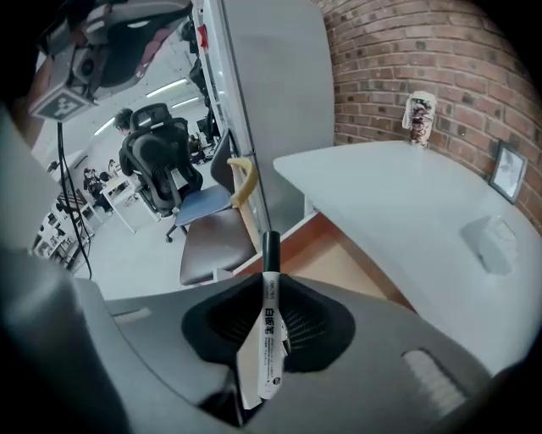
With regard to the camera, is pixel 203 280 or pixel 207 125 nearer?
pixel 203 280

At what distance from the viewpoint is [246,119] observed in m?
0.44

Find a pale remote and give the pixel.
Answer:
(490,242)

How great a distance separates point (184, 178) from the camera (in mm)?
899

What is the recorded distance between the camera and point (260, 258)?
0.29 m

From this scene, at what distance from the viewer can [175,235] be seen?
3.747 ft

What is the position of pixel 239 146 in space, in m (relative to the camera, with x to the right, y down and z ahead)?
(-0.133, -0.282, 0.496)

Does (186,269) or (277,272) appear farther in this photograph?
(186,269)

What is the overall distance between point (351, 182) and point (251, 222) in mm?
227

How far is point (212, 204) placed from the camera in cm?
71.9

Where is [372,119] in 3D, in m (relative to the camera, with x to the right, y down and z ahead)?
(0.471, -0.432, 0.421)

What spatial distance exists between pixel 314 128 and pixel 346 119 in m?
0.21

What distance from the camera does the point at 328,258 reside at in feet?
0.97

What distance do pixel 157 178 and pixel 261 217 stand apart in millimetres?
871

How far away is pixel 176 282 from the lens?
30.49 inches

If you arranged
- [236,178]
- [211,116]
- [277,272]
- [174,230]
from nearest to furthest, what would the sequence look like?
[277,272], [236,178], [211,116], [174,230]

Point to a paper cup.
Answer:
(419, 116)

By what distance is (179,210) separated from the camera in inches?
28.99

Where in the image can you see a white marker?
(268, 335)

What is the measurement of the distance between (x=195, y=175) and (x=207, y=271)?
929mm
